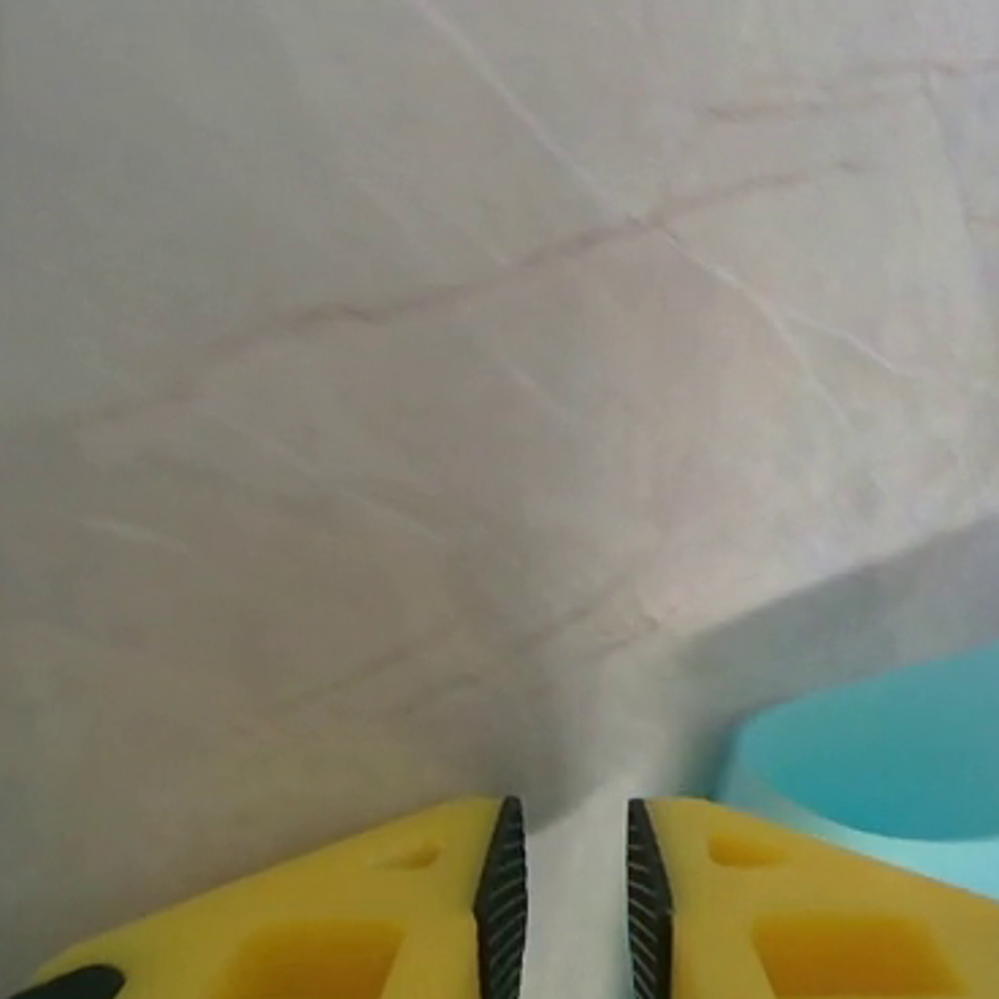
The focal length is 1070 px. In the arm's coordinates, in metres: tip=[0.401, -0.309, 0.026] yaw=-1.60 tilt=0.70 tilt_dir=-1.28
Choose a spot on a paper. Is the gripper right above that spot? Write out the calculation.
Paper: pixel (986, 772)
Where the gripper would land: (543, 828)
Error right in the picture ≈ 0.076 m
Error up in the picture ≈ -0.024 m, ignoring height (the point only appears above the landing spot because of the viewpoint)
Picture right, in the arm's axes = (cos(yaw), sin(yaw)) = (cos(-1.60), sin(-1.60)) = (-0.029, -1.000)
Picture up, in the arm's axes = (-sin(yaw), cos(yaw)) = (1.000, -0.029)
Move = error right * picture right + error up * picture up = 0.076 * (-0.029, -1.000) + (-0.024) * (1.000, -0.029) = (-0.026, -0.075) m
Target = tip + move = (0.401, -0.309) + (-0.026, -0.075) = (0.375, -0.384) m
Length of the move = sqrt((-0.026)^2 + (-0.075)^2) = 0.079 m
Lined up (within 0.02 m)? 0.079 >= 0.02, so no
